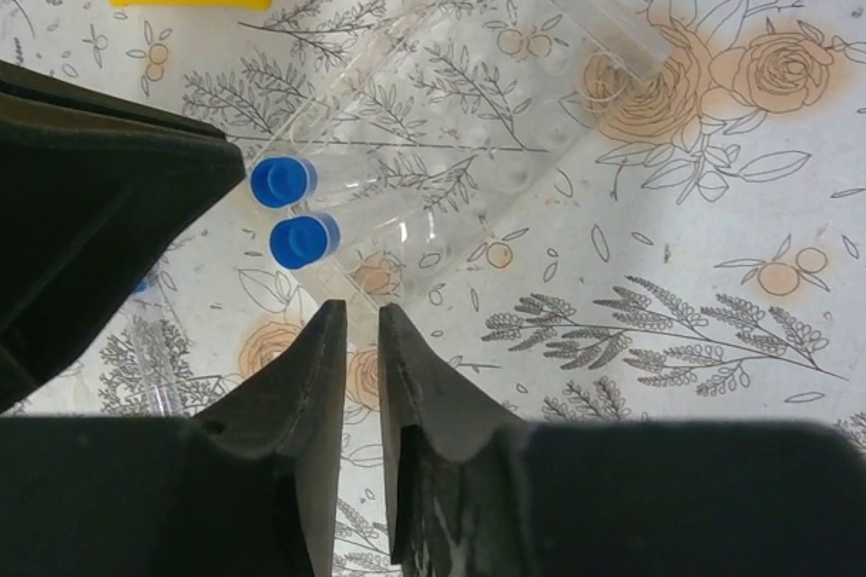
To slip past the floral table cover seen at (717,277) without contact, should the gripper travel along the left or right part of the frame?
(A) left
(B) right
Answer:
A
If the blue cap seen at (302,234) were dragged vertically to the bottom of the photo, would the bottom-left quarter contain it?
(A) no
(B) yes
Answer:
B
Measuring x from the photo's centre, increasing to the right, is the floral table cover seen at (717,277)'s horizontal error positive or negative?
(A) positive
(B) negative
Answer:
A
